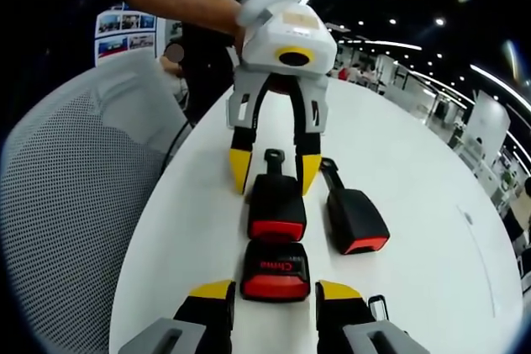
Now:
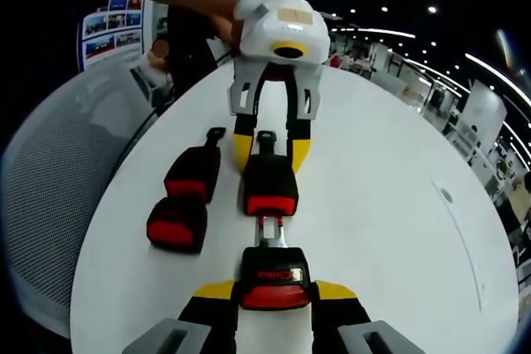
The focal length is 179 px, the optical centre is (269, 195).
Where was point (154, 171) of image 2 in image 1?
[210, 198]
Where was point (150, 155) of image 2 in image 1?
[198, 176]
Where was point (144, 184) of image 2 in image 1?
[200, 214]
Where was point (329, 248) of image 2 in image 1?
[401, 276]
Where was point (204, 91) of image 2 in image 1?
hidden
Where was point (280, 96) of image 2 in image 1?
hidden
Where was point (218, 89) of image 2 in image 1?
hidden
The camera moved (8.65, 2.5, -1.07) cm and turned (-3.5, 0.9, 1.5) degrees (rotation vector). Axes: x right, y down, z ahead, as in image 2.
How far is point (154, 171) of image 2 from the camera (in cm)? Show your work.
Match in image 1: (210, 198)
Lens distortion: too large to triangulate
Estimated depth ~ 20.4 cm
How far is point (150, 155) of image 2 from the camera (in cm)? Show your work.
Match in image 1: (198, 176)
Lens distortion: too large to triangulate
Estimated depth ~ 22.6 cm
